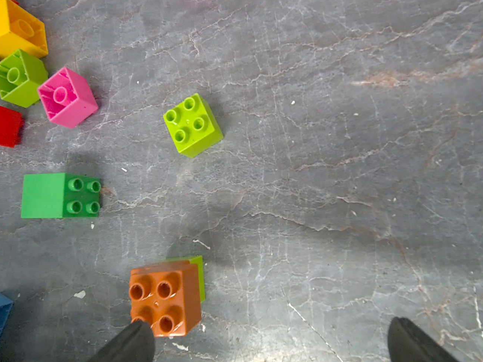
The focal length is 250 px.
Q: Thinking about the orange brick located at [164, 291], would the pink brick located at [64, 92] need to go farther away from the camera or closer to the camera to end up in the same spot?
A: closer
Q: Should the gripper go up or down in the frame to approach the pink brick located at [64, 92]?
A: up
Q: If the gripper has to get away from the lime oblong brick located at [191, 123], which way should it move vertically in the image, down or up?
A: down
Q: In the camera image, is the orange brick located at [164, 291] up or down from the lime oblong brick located at [191, 123]?
A: down
Q: Considering only horizontal position, should the orange brick located at [164, 291] be moved right or left to be centred in the frame?
A: right
